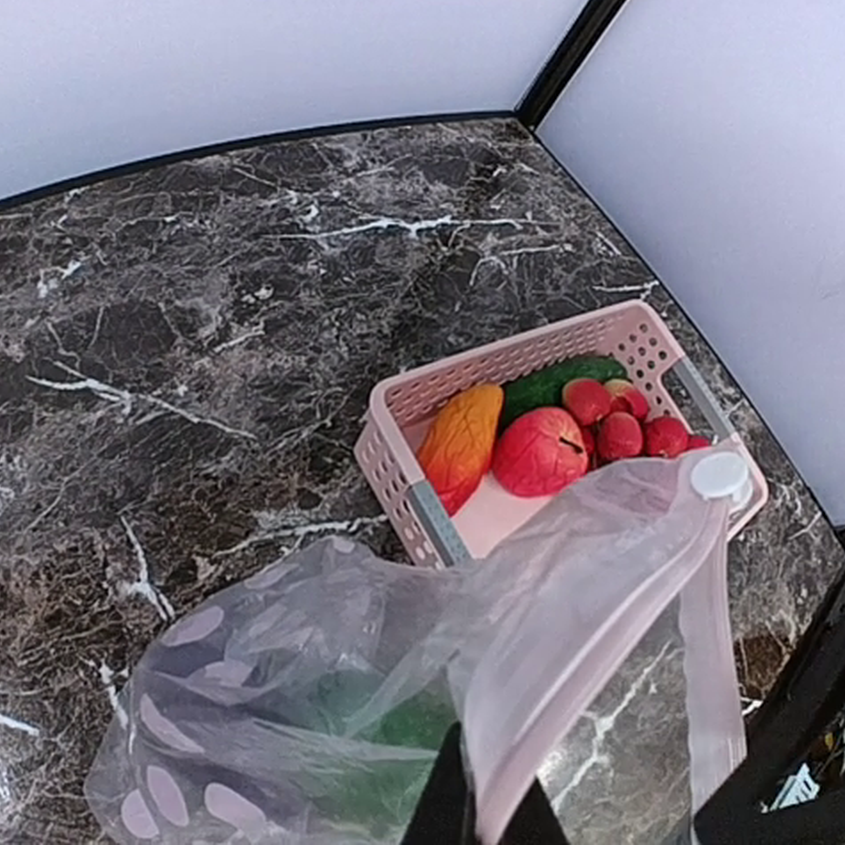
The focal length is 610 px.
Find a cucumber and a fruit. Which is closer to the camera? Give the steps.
Cucumber: pixel (538, 390), depth ≈ 48.5 cm
Fruit: pixel (541, 454), depth ≈ 42.2 cm
Compare the depths: 42.2 < 48.5
Answer: fruit
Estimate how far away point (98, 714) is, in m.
0.28
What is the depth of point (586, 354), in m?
0.54
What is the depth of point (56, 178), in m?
0.43
